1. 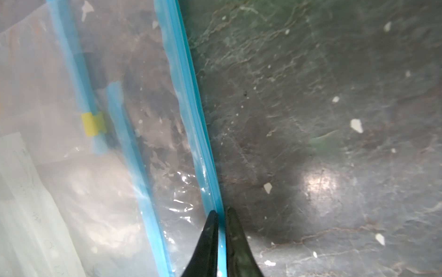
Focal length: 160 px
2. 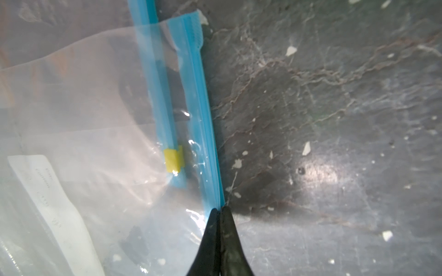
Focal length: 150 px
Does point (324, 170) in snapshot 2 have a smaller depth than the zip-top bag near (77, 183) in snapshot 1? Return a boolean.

True

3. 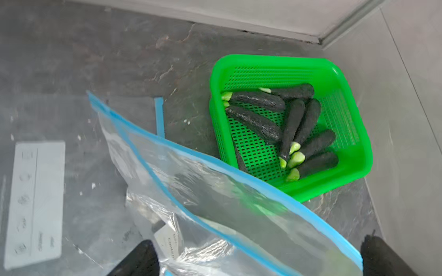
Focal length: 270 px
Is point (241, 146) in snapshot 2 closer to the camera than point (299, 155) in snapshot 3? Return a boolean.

True

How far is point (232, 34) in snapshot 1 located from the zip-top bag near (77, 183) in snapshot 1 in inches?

Approx. 5.6 in.

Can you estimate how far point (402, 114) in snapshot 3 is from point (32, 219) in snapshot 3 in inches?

Approx. 30.7 in.

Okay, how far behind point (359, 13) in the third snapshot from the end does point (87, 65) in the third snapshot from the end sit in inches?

Approx. 1.3 in.

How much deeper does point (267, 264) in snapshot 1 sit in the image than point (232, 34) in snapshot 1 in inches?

Approx. 0.9 in.

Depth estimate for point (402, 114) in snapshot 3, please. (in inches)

Approx. 25.4 in.

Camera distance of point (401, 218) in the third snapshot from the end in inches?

Approx. 2.9 in.

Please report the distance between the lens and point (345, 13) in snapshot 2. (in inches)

Approx. 2.4 in.

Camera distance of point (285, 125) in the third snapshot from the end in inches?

Approx. 3.0 in.

